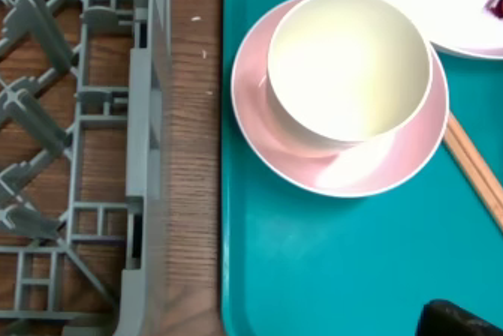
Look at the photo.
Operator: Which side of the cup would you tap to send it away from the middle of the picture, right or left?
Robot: left
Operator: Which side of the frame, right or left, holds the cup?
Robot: right
